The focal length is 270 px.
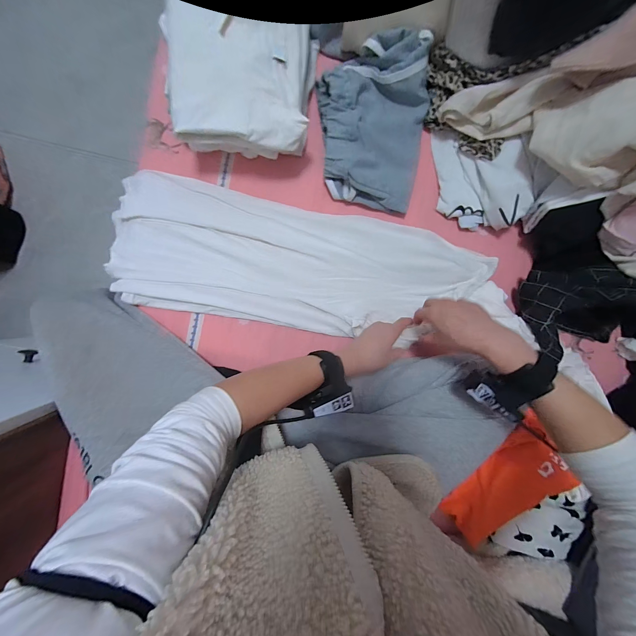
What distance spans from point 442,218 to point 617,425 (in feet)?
1.292

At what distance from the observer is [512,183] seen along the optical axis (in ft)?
1.508

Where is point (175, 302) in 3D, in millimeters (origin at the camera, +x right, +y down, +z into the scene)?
(-251, -28, 481)

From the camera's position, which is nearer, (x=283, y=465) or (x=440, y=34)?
(x=283, y=465)

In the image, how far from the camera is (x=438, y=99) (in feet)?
1.535

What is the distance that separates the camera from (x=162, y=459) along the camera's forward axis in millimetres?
206

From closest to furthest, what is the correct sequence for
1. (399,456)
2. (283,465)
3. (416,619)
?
(416,619), (283,465), (399,456)

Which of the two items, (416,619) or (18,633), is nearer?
(18,633)

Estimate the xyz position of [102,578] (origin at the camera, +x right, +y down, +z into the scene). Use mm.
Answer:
(-112, 135, 141)

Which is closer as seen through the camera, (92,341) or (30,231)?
(92,341)

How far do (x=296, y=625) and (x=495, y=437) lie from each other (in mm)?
389

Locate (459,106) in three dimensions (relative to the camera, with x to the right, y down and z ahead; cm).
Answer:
(23.1, -34.5, 44.4)

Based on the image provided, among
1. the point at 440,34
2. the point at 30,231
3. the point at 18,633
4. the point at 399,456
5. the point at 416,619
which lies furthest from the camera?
the point at 30,231

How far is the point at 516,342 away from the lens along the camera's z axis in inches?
12.58

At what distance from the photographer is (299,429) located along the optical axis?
40.3cm

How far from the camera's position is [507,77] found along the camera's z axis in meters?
0.409

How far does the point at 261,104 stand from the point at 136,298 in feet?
1.194

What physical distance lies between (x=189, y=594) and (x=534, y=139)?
0.621 m

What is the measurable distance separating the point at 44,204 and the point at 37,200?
0.71 inches

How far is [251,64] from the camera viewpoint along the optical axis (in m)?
0.382

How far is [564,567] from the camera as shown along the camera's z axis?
1.586ft

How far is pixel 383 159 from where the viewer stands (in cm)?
48.1

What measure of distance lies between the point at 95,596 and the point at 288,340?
39.6 centimetres
